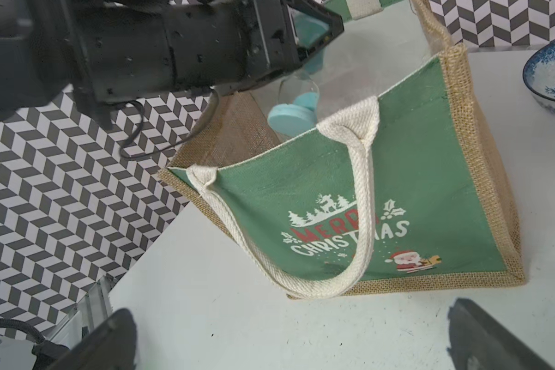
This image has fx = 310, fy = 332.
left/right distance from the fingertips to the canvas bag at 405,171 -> right: 9.1 centimeters
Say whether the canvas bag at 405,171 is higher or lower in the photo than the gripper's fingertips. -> higher
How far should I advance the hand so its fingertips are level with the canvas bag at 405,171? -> approx. 12.4 centimeters
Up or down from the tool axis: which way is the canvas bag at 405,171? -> down
